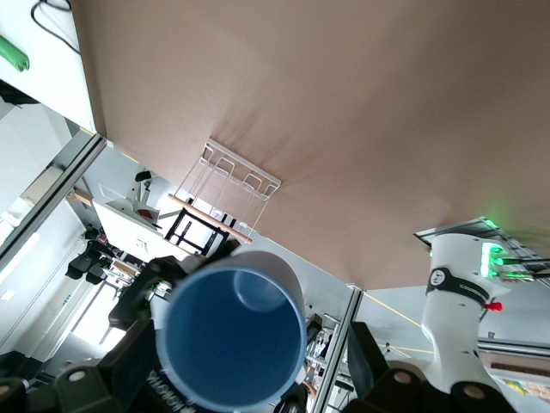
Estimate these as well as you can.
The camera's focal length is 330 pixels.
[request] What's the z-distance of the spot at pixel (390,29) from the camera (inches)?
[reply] 17.6 in.
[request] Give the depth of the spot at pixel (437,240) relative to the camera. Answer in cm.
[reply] 81.0 cm.
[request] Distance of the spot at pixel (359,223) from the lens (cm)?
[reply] 93.6 cm.
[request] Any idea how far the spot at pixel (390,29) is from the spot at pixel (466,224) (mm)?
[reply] 486 mm.
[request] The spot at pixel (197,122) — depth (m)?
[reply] 0.849 m.
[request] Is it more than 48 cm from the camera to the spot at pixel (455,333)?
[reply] Yes.
